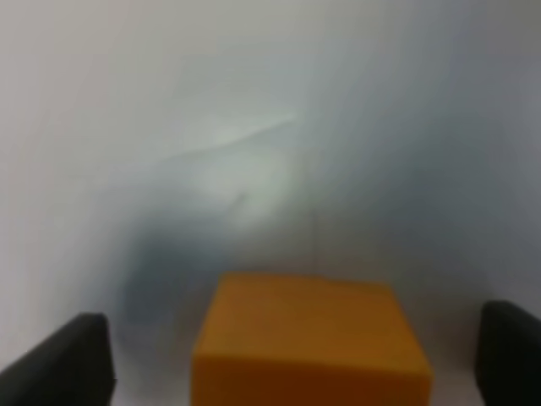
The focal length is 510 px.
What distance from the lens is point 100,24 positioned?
0.120 metres

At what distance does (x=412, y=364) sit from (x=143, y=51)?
0.088m

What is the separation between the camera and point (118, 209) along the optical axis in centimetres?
12.8

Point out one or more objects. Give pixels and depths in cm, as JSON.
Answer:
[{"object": "orange cube", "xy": [309, 338], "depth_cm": 9.2}]

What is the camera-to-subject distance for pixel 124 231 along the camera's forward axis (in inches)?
5.08

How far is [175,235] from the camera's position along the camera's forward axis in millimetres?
128

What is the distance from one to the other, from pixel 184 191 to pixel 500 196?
73mm

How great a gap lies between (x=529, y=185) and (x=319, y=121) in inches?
1.91

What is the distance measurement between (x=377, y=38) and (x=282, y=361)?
7.1 centimetres

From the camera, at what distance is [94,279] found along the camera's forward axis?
0.132m

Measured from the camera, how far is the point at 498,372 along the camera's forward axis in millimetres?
109

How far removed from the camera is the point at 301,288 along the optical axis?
0.380ft

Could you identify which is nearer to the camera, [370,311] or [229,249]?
[370,311]

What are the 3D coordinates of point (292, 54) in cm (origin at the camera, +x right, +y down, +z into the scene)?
(0.5, -3.3, 11.6)

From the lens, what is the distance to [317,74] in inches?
4.57

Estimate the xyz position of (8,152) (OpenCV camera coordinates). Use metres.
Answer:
(-0.066, -0.013, 0.129)
